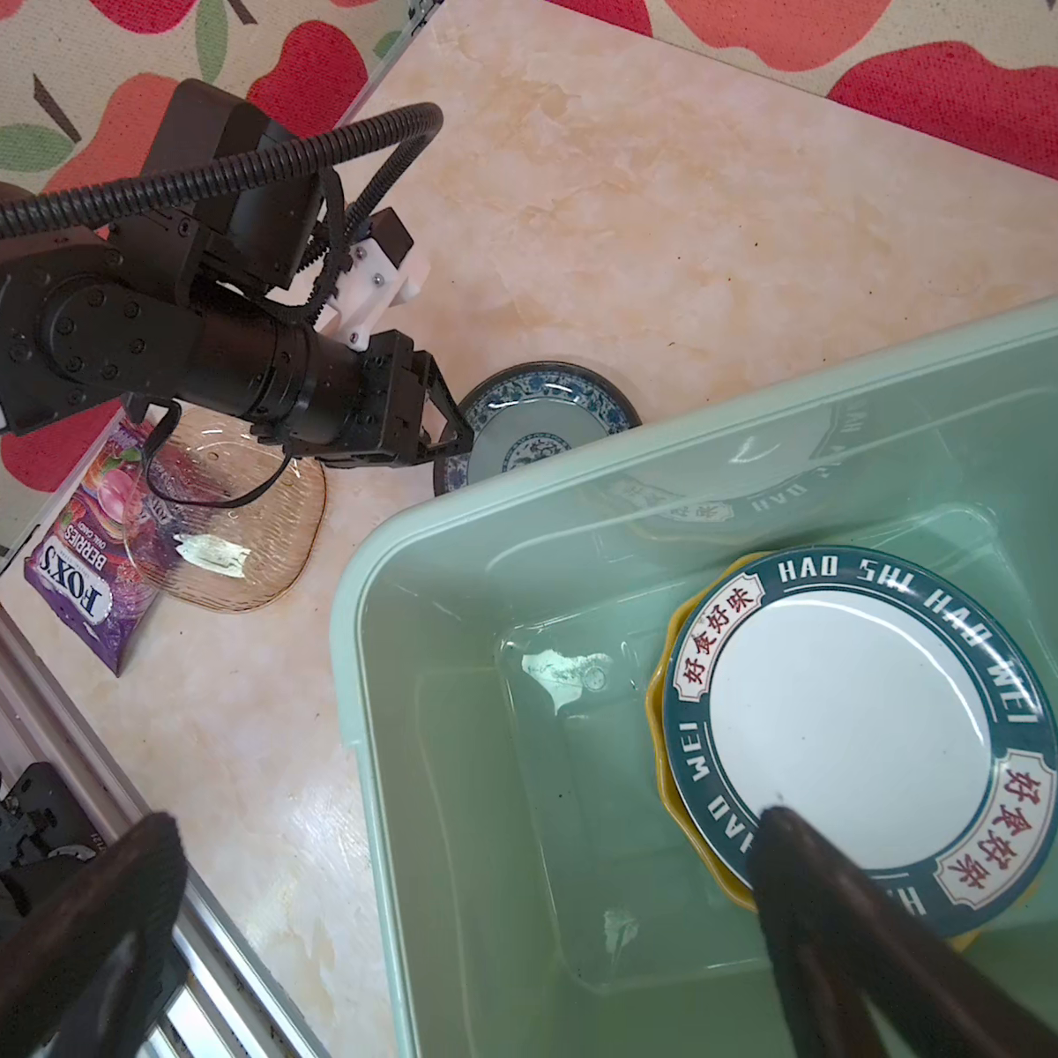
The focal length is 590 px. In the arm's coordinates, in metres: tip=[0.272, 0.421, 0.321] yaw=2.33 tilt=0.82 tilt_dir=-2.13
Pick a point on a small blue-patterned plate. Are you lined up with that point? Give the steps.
Small blue-patterned plate: pixel (540, 409)
Where the gripper would land if lowered straight down: (582, 744)
Gap right in the image ≈ -0.016 m
Gap up in the image ≈ 0.218 m
Image right, in the arm's axes = (cos(yaw), sin(yaw)) = (cos(2.33), sin(2.33)) = (-0.688, 0.725)
Image up, in the arm's axes = (-sin(yaw), cos(yaw)) = (-0.725, -0.688)
Move = gap right * image right + gap up * image up = -0.016 * (-0.688, 0.725) + 0.218 * (-0.725, -0.688) = (-0.147, -0.162) m
Goal = tip + move = (0.272, 0.421) + (-0.147, -0.162) = (0.125, 0.259) m
Distance to move = sqrt((-0.147)^2 + (-0.162)^2) = 0.219 m
Lined up (within 0.02 m)? 0.219 >= 0.02, so no
